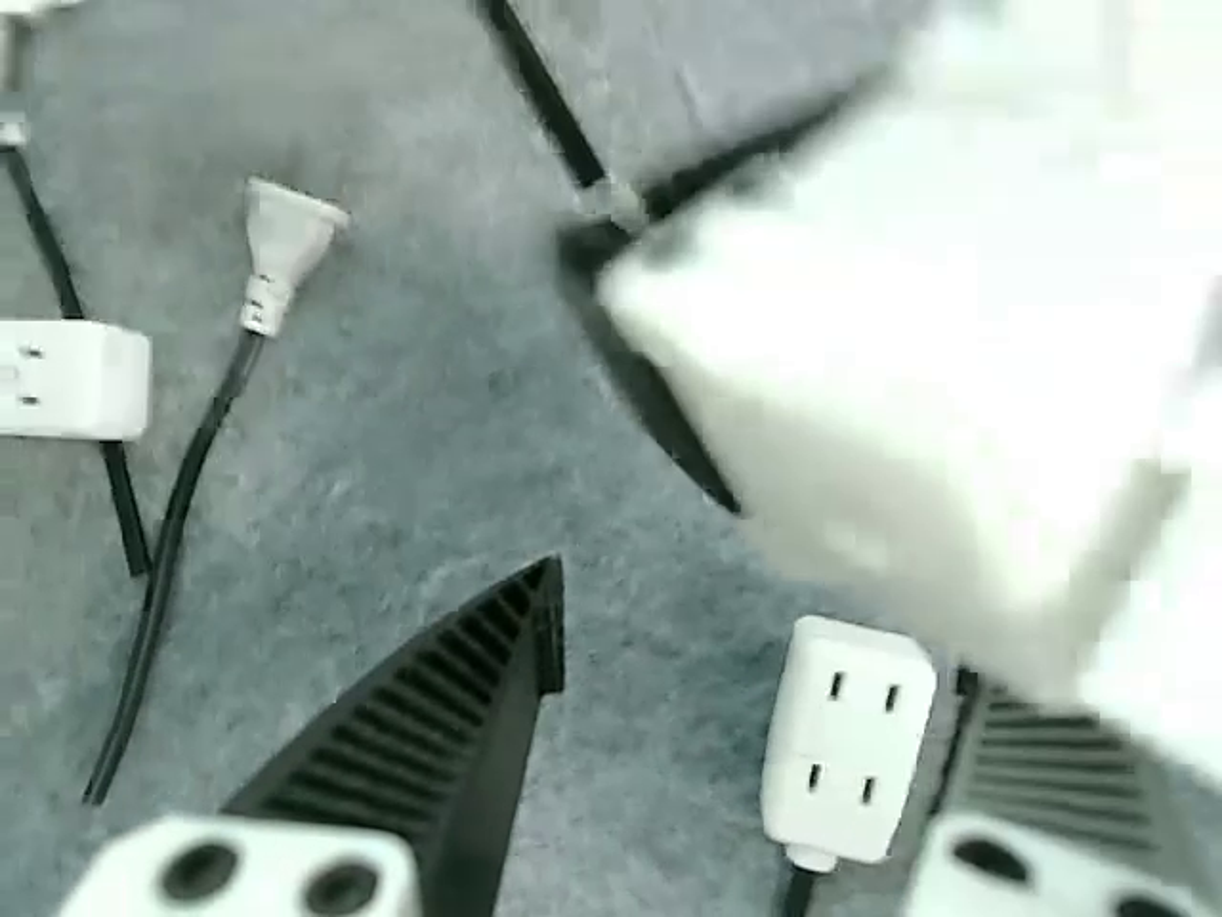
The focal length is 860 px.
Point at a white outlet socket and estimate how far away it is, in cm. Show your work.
Location: (846, 736)
Endpoints: (815, 868), (871, 631)
Span in pixels = sqrt((871 - 815)^2 + (868 - 631)^2) = 244 px
Physical span ≈ 5.4 cm
Depth = focal length * physical span / span in pixels = 860 * 5.4 / 244 = 19.0 cm
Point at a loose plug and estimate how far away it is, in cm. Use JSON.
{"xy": [287, 239], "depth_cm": 22.1}
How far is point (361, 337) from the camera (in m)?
0.225
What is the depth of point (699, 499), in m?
0.210
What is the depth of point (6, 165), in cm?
24.6
